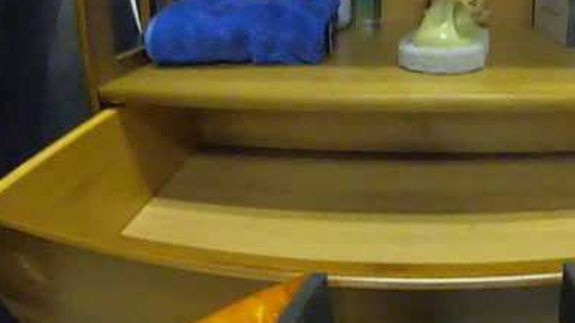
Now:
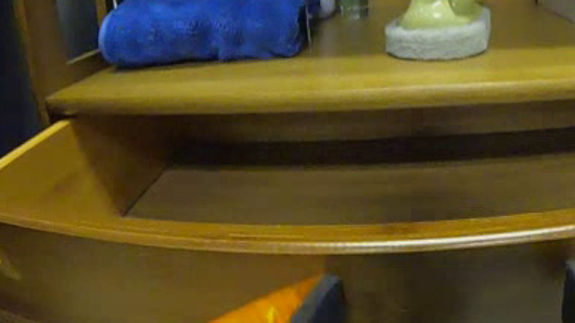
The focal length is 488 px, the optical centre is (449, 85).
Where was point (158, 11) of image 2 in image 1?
[201, 17]
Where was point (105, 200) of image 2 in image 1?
[137, 182]
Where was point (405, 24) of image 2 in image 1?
[416, 41]
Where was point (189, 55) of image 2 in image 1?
[227, 58]
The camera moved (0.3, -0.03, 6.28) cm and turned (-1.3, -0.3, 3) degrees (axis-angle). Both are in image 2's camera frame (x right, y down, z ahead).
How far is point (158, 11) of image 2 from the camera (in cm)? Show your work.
In image 1: (201, 17)
Lens distortion: too large to triangulate
Depth by eye ~ 32.3 cm
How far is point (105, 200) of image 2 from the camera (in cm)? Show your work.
In image 1: (137, 182)
Lens distortion: too large to triangulate
Depth by eye ~ 30.7 cm
